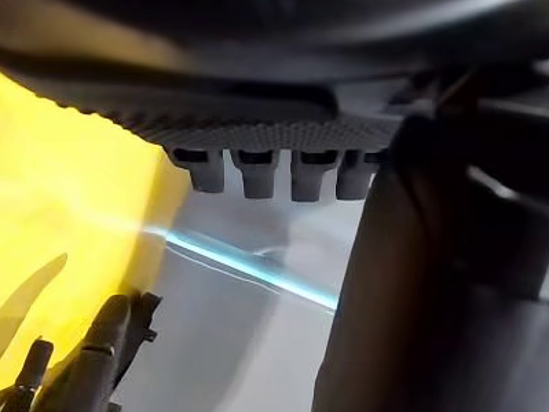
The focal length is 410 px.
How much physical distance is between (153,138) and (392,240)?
0.170 feet

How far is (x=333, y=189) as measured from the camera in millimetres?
145

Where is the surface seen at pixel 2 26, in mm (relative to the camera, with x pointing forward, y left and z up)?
(53, 33, 22)

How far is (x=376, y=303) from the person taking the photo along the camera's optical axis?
0.180 ft

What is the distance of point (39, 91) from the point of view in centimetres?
6.6

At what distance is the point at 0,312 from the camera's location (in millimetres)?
198

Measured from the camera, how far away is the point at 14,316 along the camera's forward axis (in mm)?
214

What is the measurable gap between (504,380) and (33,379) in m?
0.300

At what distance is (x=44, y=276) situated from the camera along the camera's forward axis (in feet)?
0.772

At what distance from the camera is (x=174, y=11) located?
49 mm

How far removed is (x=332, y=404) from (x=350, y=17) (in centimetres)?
5.2

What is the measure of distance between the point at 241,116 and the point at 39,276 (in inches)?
8.27

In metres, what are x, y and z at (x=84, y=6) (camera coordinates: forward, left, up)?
(0.049, 0.021, 0.022)

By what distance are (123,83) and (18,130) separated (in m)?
0.127

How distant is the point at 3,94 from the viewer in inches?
5.58

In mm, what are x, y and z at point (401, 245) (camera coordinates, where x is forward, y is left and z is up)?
(52, -16, -5)

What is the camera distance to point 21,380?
26.0 centimetres
